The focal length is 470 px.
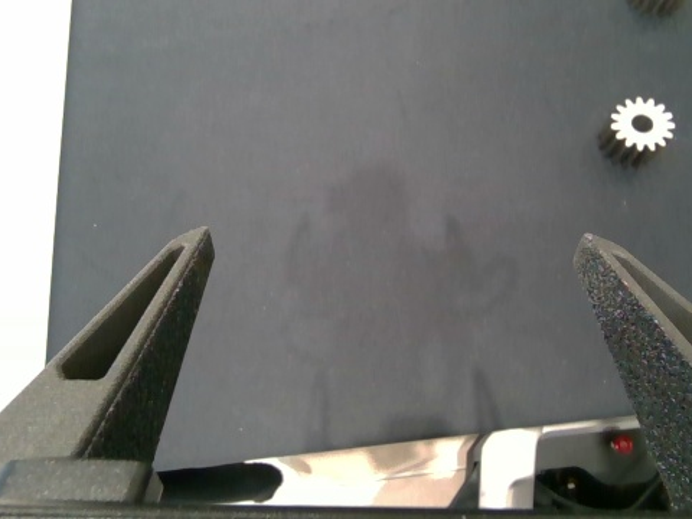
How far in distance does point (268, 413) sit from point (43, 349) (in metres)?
0.18

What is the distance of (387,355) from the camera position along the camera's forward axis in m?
0.33

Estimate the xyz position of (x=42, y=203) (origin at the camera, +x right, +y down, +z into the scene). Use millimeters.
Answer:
(-250, -46, 388)

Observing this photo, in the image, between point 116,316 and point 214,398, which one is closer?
point 116,316

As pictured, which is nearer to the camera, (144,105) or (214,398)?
(214,398)

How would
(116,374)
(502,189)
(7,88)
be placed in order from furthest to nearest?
(7,88), (502,189), (116,374)

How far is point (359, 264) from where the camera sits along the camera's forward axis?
344 millimetres

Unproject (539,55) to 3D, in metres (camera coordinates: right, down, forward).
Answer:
(0.157, -0.165, 0.372)

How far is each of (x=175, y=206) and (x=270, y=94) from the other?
12.2 centimetres

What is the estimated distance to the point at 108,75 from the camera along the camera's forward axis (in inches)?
16.37

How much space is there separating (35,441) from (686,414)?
0.342 feet

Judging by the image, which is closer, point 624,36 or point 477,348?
point 477,348

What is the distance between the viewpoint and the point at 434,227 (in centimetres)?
34.5

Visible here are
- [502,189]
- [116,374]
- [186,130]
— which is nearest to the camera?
[116,374]

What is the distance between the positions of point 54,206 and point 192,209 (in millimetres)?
120

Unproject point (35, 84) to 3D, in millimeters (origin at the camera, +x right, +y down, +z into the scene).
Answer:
(-280, -158, 423)

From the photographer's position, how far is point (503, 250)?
13.15 inches

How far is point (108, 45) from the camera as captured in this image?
0.42 meters

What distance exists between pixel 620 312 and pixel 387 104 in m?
0.31

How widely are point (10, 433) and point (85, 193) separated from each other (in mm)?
368

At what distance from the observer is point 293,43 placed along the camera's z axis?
1.323 feet

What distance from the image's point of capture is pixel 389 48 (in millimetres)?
391

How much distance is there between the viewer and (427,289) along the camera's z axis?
0.33 metres
